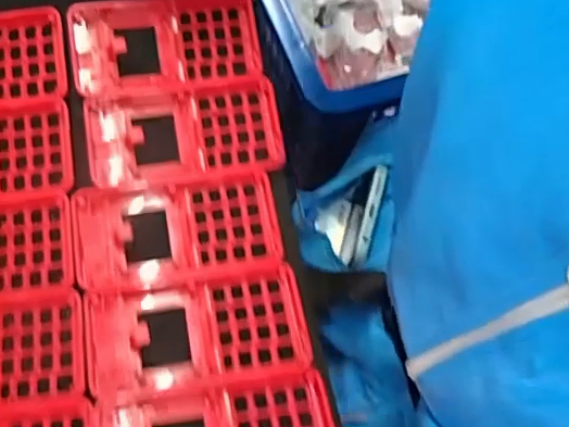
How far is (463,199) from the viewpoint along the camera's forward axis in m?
0.24

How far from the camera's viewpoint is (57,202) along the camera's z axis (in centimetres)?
36.8

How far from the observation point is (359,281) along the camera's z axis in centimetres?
39.7

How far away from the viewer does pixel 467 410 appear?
241 mm

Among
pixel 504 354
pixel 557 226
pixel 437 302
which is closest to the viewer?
pixel 557 226

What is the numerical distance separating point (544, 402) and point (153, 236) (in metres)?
0.24

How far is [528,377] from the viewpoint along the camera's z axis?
0.21 metres

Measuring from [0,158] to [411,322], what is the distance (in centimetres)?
26.6

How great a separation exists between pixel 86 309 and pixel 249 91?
0.17 m

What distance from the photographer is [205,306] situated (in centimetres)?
36.6

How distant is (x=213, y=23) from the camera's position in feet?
1.37

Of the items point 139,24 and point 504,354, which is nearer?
point 504,354

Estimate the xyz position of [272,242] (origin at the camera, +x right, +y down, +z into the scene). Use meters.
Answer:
(-0.008, 0.018, 0.381)

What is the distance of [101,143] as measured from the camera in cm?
38.6

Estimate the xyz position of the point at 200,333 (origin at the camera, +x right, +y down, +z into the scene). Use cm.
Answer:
(-4.9, 6.9, 36.0)

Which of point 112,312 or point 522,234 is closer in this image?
point 522,234

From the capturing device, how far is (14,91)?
0.38 m

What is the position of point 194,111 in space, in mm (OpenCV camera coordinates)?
(-59, -67, 401)

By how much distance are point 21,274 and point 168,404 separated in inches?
4.68

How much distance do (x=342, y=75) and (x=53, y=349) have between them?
1.406 ft

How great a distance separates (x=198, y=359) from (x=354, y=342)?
110 mm

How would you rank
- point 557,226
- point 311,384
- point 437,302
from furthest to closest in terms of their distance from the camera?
point 311,384, point 437,302, point 557,226

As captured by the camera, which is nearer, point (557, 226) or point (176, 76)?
point (557, 226)
